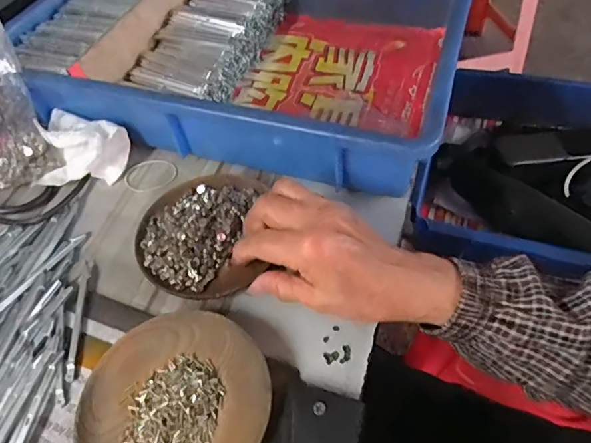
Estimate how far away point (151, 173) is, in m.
0.414
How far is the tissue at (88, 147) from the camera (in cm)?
40.4
